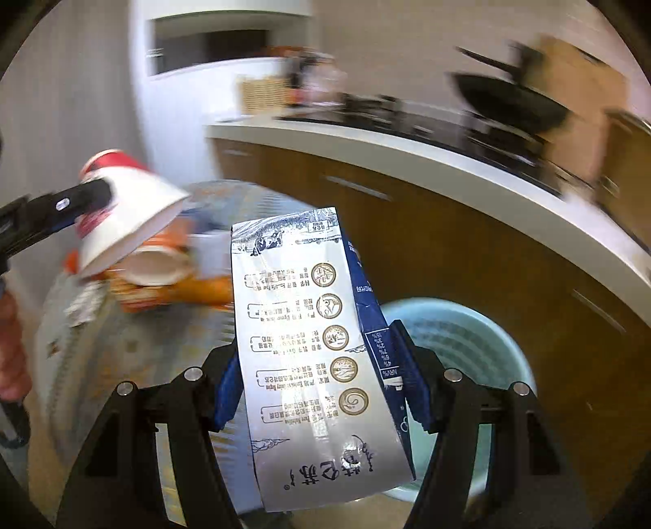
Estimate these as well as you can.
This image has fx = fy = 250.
(1) how far is it the spot at x=448, y=207 to the spot at x=492, y=201
Report lengths in cm. Just the number.
Solution: 8.0
(2) How far is the spot at x=448, y=207 from where the picture was taken? Report lengths in cm. Just the number.
Solution: 35.6
(3) What's the camera depth reading for the spot at x=492, y=201? Report lengths in cm. Just the number.
Solution: 28.6
(4) Distance of the spot at x=375, y=274 relative to the spot at x=534, y=274? Report lengths in cm. Just the number.
Solution: 34.8
(5) Tell me the distance from the viewpoint to the spot at x=225, y=208. Report lengths in cm. Just the number.
Solution: 41.7
(6) Estimate the distance between the camera and the spot at x=488, y=139. Report lengths in cm. Just the number.
Solution: 42.8
(7) Which object lies further away from the lens, the spot at x=534, y=274 or the spot at x=375, y=274?
Solution: spot at x=375, y=274
